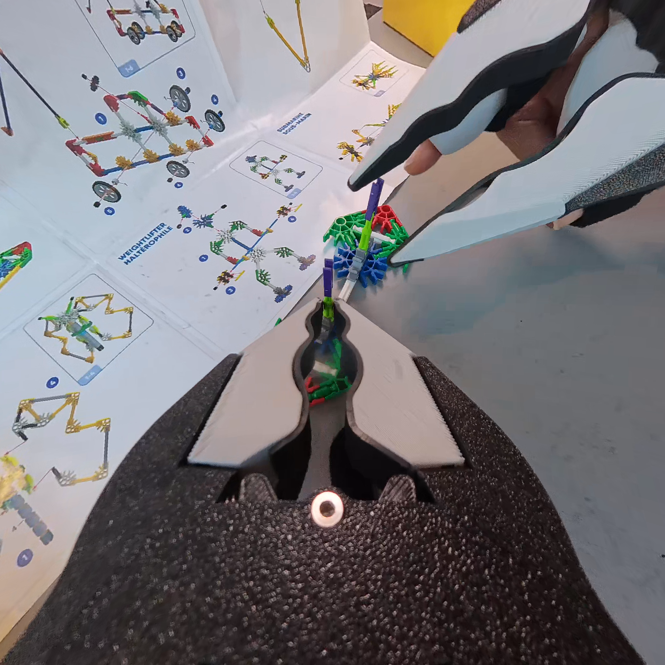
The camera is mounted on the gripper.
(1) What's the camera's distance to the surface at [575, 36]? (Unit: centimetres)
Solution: I'd estimate 10 centimetres.
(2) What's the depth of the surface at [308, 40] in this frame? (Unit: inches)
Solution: That's 11 inches.
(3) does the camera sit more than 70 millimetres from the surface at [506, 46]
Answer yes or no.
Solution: Yes.
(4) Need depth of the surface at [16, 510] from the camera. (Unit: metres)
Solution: The camera is 0.14 metres from the surface at [16, 510].
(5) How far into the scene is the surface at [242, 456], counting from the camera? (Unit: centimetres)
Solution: Close to 6 centimetres.
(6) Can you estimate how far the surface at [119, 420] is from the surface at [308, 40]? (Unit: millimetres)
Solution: Estimated: 369 millimetres.
